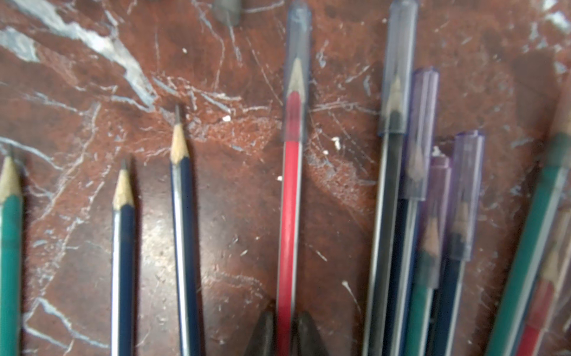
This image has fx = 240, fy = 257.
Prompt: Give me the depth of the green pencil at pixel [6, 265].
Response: 0.086 m

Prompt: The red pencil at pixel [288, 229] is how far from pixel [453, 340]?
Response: 0.086 m

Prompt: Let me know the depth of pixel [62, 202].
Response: 0.091 m

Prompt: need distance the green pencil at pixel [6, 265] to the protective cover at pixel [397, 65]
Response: 0.160 m

